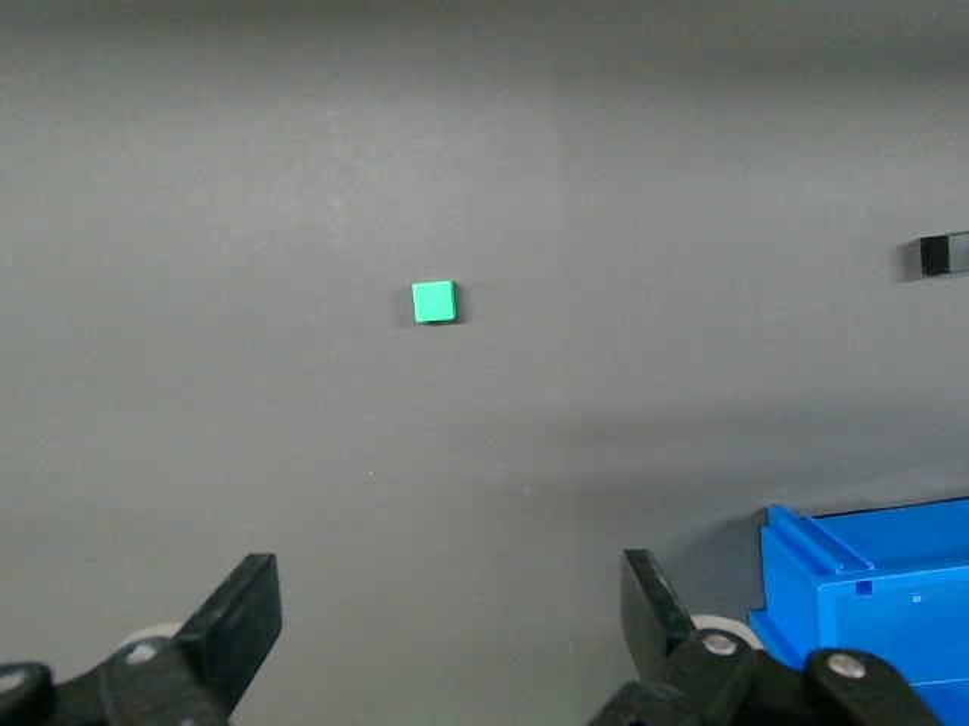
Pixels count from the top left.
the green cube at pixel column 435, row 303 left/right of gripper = Left
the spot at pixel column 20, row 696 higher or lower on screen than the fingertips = Lower
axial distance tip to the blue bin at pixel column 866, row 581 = 27.1 cm
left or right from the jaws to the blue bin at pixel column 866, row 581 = Right
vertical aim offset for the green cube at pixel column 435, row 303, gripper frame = Up by 9.0 cm
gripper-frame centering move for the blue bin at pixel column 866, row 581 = Right by 29.9 cm, down by 12.4 cm
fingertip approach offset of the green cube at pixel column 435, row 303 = 38.3 cm
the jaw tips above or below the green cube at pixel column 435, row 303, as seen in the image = Below
